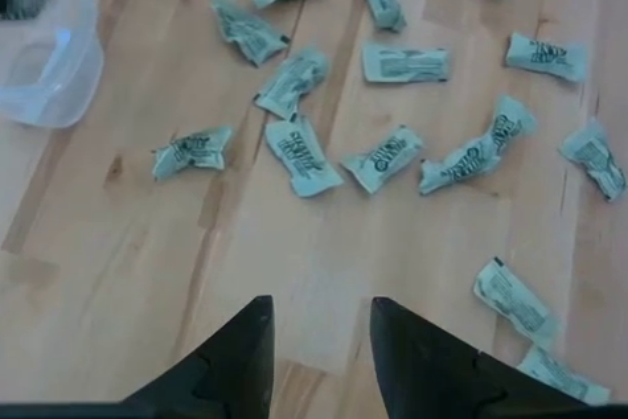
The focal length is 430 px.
If the end effector wanted to touch the pale green Stevia sachet at column 374, row 165, how should it shift along each of its own axes in metres? Answer: Move the gripper 0.047 m to the right, 0.007 m up and 0.178 m forward.
